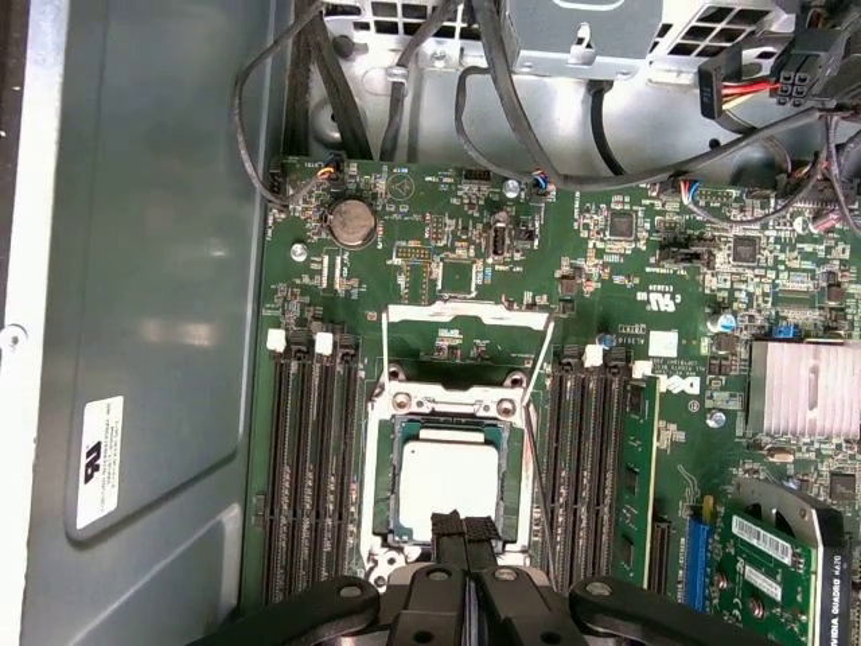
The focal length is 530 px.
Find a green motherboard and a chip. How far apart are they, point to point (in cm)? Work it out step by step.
Green motherboard: pixel (428, 292), depth ≈ 24.2 cm
Chip: pixel (620, 229), depth ≈ 24.3 cm
Difference across the image ≈ 9.3 cm
Depth difference = 24.3 - 24.2 = 0.1 cm
Total distance = sqrt(difference across the image^2 + depth difference^2) = sqrt(9.3^2 + 0.1^2) = 9.3 cm
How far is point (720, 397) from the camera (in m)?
0.243
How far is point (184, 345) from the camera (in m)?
0.176
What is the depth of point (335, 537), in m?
0.238
